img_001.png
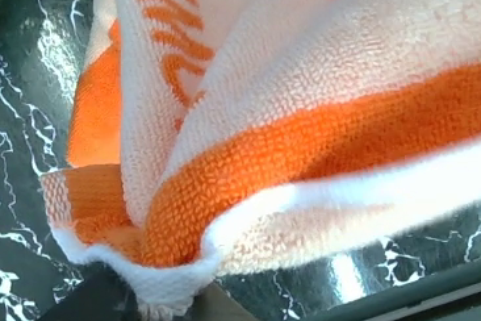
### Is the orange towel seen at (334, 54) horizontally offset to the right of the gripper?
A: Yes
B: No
A

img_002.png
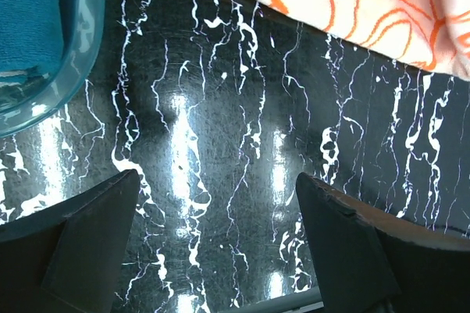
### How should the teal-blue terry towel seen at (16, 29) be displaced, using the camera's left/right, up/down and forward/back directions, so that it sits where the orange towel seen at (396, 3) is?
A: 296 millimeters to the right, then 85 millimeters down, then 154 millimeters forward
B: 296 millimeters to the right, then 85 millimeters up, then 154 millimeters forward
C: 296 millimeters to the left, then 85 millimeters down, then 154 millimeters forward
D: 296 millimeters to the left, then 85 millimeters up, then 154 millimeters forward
B

